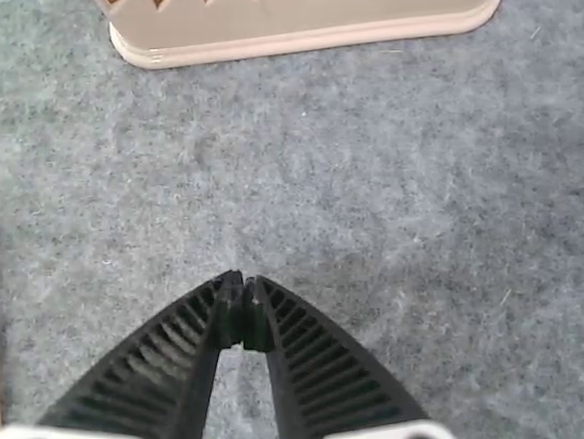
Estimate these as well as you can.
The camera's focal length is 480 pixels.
what depth is the point at column 480, row 31 at
Options: 17.6 cm | 30.3 cm
Answer:
17.6 cm
The point at column 412, row 373 is less than 7 cm from camera, true?
Options: No | Yes
Answer:
No
31 cm: is the point at column 534, row 216 farther than that from the camera?
Options: Yes | No
Answer:
No
Checking: how far is the point at column 323, row 166 from my camera right now?
Options: 16.7 cm | 10.5 cm
Answer:
16.7 cm
distance the point at column 505, row 99 and the point at column 480, row 31
Options: 1.4 cm | 2.8 cm | 0.7 cm | 0.3 cm
Answer:
2.8 cm
How far away from the viewer does the point at column 472, row 109 sit?
Options: 16.8 cm | 3.8 cm | 1.8 cm | 8.0 cm
Answer:
16.8 cm
